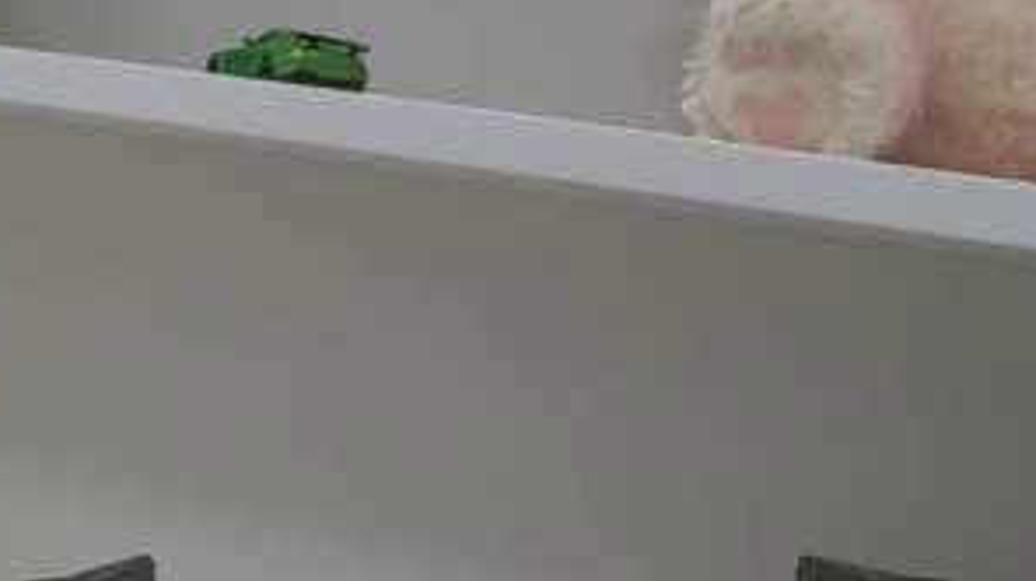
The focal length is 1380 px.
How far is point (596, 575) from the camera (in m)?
0.648
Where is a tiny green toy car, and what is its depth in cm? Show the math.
Location: (299, 57)
Endpoints: (227, 48), (366, 66)
Size in the image = √((366 - 227)² + (66 - 48)²) = 140 px
Real size ≈ 5.3 cm
Depth = focal length · real size / size in the image = 1380 · 5.3 / 140 = 52.2 cm
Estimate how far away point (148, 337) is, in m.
0.703
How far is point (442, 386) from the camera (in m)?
0.665
